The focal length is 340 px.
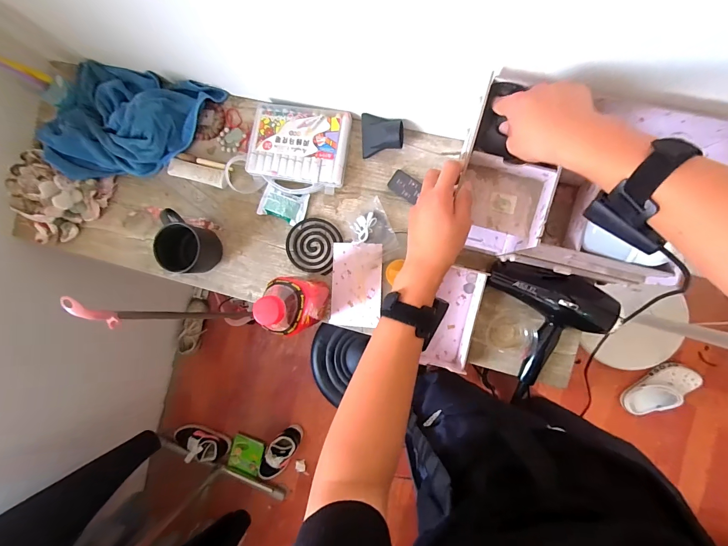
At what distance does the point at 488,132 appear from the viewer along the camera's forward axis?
0.424 metres

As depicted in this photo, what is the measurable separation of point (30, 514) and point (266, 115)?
1084mm

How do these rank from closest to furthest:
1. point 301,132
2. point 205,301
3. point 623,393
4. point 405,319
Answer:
point 405,319 < point 301,132 < point 623,393 < point 205,301

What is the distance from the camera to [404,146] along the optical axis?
2.103ft

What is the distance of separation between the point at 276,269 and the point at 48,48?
64.4cm

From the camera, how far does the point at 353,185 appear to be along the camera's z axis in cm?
65.8

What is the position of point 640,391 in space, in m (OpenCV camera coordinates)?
(1.008, 0.432, 1.229)

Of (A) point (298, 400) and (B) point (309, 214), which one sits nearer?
(B) point (309, 214)

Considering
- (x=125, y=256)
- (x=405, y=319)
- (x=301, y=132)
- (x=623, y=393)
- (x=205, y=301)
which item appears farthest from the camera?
(x=205, y=301)

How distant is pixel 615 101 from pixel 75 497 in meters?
1.423

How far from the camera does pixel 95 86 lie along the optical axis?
26.60 inches

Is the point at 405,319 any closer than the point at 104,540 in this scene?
Yes

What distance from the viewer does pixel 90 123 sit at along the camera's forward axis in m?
0.655

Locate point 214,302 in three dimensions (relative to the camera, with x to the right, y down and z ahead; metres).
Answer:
(-0.633, 0.125, 1.437)

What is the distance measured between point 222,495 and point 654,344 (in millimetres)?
1734

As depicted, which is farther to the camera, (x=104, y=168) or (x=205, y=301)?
(x=205, y=301)

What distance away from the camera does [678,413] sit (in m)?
1.183

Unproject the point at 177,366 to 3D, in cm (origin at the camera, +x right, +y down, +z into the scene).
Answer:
(-80.8, 40.7, 146.7)

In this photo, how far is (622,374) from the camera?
1.261 m

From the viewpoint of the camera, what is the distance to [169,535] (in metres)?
1.122

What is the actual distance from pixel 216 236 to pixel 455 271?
472 mm

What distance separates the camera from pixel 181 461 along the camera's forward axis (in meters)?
1.397

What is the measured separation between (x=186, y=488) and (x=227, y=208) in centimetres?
122.8
